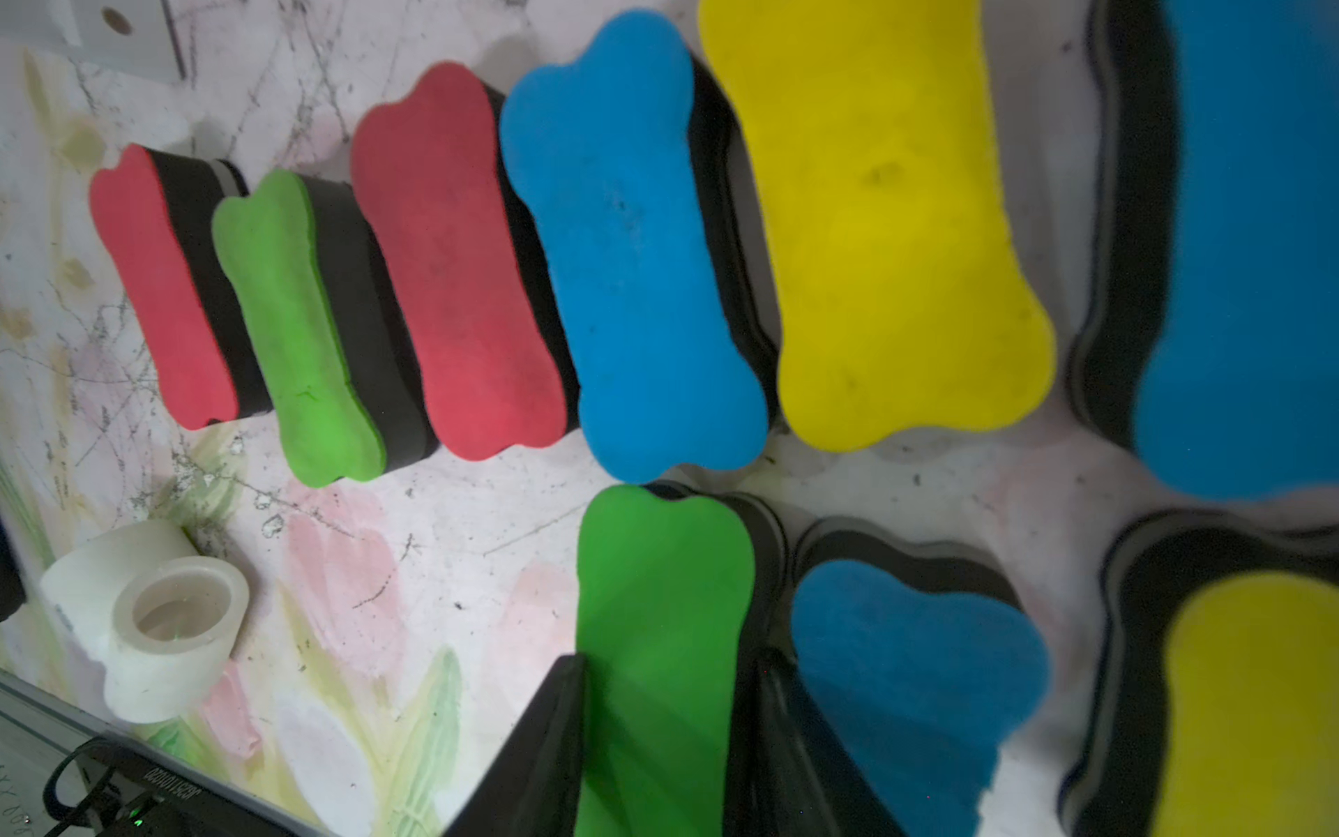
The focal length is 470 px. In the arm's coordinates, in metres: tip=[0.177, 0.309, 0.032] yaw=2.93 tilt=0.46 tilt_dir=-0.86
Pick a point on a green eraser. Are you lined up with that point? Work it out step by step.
Green eraser: at (664, 564)
Spot straight below the gripper: (665, 676)
Offset right in the image: about 0.001 m
Offset up in the image: about 0.025 m
Image right, in the arm's axes = (cos(yaw), sin(yaw)) = (cos(2.93), sin(2.93)) = (-0.978, 0.210)
Image up, in the arm's axes = (-sin(yaw), cos(yaw)) = (-0.210, -0.978)
Move = offset right * image right + offset up * image up = 0.001 * (-0.978, 0.210) + 0.025 * (-0.210, -0.978) = (-0.006, -0.024) m
Target = tip + move = (0.177, 0.309) + (-0.006, -0.024) = (0.171, 0.285) m
Distance to move = sqrt((-0.006)^2 + (-0.024)^2) = 0.025 m
Lined up (within 0.02 m)? 0.025 >= 0.02, so no
